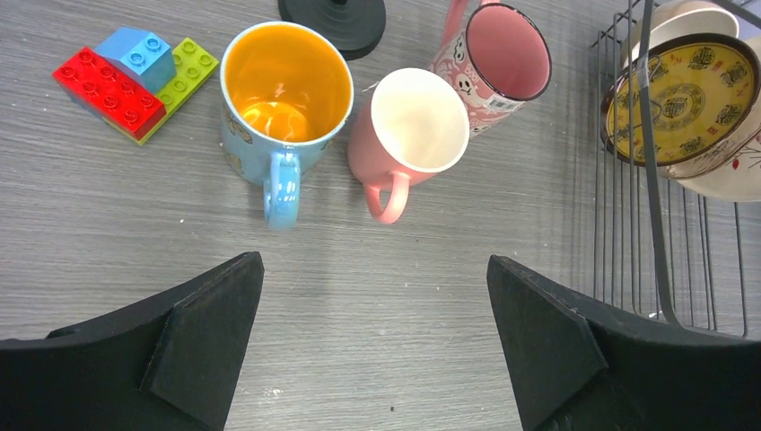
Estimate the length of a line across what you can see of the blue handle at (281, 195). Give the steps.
Actual span: about 5.2 cm
Edge pixels: (281, 153), (281, 228)
Span in pixels = 228 - 153 = 75 px
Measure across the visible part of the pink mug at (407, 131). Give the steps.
Actual span: about 10.8 cm
Edge pixels: (358, 179), (452, 88)
Span in pixels = sqrt((452 - 358)^2 + (179 - 88)^2) = 131 px
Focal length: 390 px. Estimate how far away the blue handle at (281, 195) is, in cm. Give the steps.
Depth = focal length * actual span / span in pixels = 390 * 5.2 / 75 = 27.0 cm
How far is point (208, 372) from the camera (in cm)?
10.4
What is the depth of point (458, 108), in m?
0.307
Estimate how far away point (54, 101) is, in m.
0.295
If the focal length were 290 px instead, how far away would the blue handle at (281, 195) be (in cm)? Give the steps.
Depth = focal length * actual span / span in pixels = 290 * 5.2 / 75 = 20.1 cm
